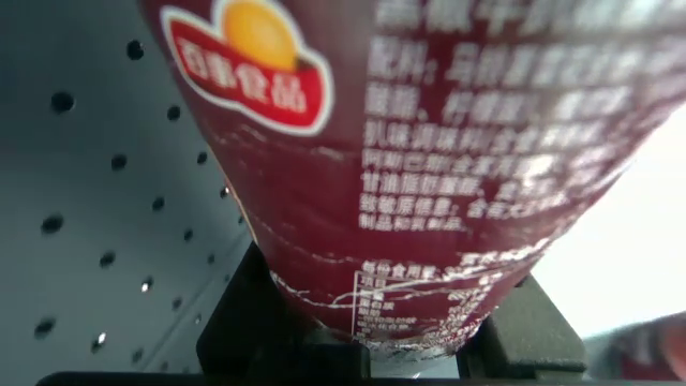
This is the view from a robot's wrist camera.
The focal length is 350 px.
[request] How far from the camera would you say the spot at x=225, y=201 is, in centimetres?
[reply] 16.9 centimetres
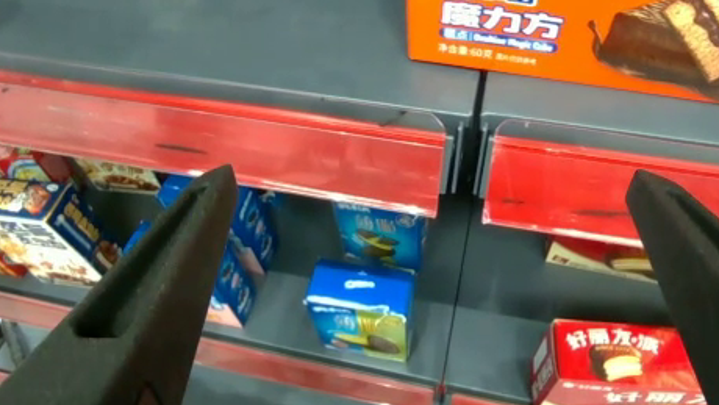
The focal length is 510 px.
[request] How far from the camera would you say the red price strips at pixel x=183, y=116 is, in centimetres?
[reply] 24.7 centimetres
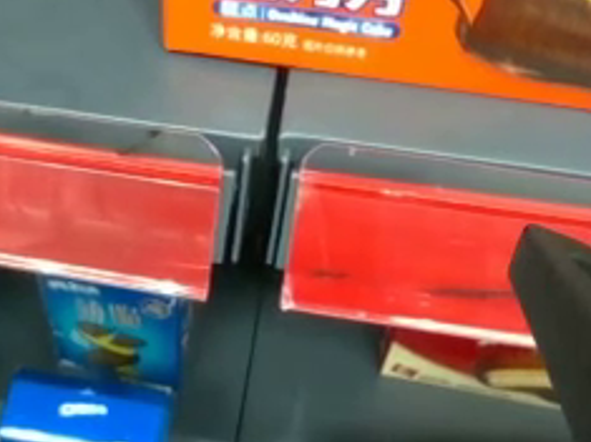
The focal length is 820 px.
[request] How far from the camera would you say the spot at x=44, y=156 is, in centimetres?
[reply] 22.4 centimetres
